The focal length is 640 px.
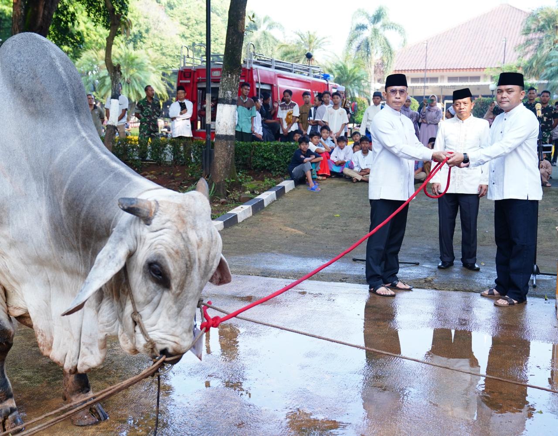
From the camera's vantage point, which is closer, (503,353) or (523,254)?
(503,353)

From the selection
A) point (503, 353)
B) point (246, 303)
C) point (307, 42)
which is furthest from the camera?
point (307, 42)

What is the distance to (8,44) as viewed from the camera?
344 cm

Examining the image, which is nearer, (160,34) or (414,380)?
(414,380)

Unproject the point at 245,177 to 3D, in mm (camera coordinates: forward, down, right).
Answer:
(11656, -733, -610)

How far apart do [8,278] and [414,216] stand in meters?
7.19

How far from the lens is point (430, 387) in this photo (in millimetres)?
3734

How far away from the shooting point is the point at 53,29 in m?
16.8

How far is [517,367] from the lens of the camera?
4.06m

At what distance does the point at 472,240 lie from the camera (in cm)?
665

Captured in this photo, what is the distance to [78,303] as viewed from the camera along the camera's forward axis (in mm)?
2338

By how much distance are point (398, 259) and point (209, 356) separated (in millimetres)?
2918

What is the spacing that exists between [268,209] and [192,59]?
676 centimetres

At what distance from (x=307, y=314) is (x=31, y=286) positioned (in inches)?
97.7

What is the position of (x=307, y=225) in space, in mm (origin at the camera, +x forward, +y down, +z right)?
(8984, 111, 402)

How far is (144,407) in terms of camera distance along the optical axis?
3.41 metres

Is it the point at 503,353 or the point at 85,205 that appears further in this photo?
the point at 503,353

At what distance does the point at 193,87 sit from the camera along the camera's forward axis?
14.6m

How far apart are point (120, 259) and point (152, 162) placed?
1068 cm

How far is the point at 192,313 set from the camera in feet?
8.34

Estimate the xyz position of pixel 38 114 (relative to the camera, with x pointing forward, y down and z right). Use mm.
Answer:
(3166, -513, -1194)

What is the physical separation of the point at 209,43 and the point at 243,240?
4.60 m

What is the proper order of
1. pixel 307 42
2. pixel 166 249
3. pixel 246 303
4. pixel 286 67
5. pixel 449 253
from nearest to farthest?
pixel 166 249
pixel 246 303
pixel 449 253
pixel 286 67
pixel 307 42
